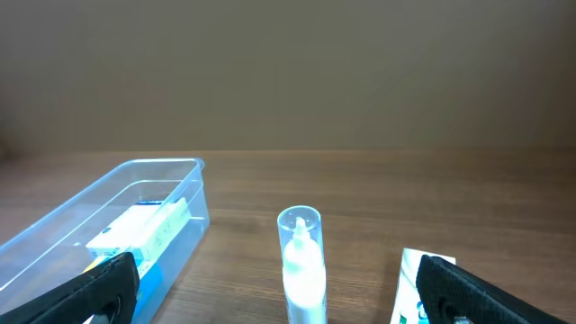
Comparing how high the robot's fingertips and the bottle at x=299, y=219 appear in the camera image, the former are lower.
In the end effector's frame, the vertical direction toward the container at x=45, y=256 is down.
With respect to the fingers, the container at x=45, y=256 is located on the left.
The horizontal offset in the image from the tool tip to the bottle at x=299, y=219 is 1 cm to the right.
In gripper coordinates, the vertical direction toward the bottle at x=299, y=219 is down.
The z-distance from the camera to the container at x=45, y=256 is 30 cm.
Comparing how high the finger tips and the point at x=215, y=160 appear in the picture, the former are lower.
